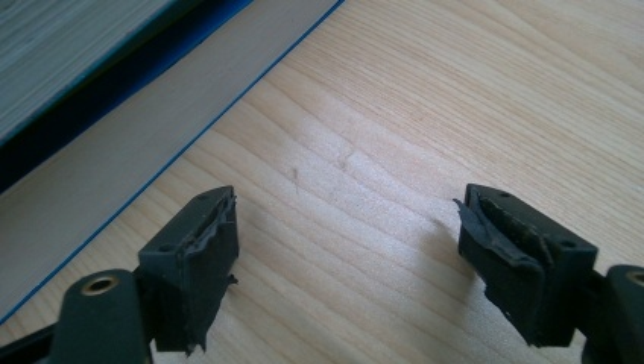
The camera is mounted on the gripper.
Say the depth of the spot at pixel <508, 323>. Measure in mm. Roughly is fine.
96 mm
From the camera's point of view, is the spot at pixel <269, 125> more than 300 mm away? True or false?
false
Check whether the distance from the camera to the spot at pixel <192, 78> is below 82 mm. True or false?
false
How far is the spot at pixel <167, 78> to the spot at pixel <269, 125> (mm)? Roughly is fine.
40 mm
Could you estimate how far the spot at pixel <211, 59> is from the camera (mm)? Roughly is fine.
108 mm
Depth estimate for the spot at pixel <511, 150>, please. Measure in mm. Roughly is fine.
122 mm
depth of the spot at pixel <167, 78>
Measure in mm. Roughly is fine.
98 mm
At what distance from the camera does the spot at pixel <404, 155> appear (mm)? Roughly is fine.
121 mm
